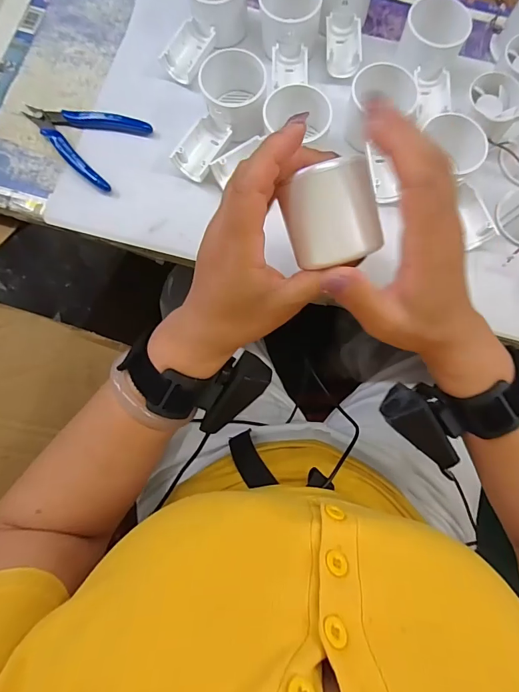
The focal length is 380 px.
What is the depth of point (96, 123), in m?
0.367
